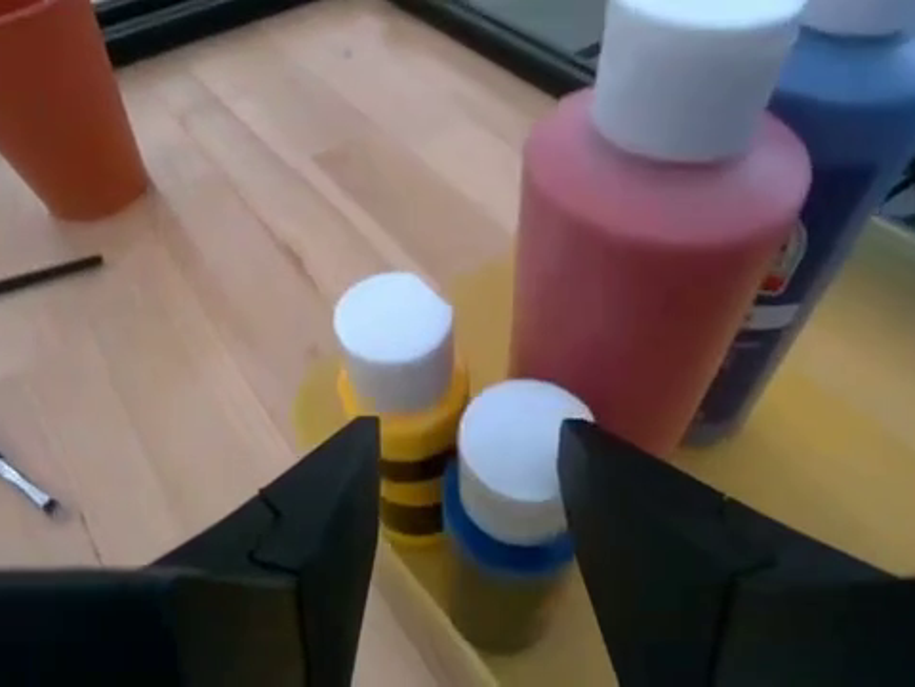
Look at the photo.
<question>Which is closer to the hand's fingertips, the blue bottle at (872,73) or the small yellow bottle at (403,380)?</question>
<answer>small yellow bottle</answer>
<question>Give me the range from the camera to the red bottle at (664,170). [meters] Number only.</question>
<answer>0.098</answer>
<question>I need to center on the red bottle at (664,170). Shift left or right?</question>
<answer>right</answer>
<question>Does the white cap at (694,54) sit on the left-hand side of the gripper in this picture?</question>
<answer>no</answer>
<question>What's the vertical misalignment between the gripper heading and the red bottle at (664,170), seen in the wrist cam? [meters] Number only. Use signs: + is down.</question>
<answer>-0.046</answer>
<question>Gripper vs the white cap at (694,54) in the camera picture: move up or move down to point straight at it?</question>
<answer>up</answer>
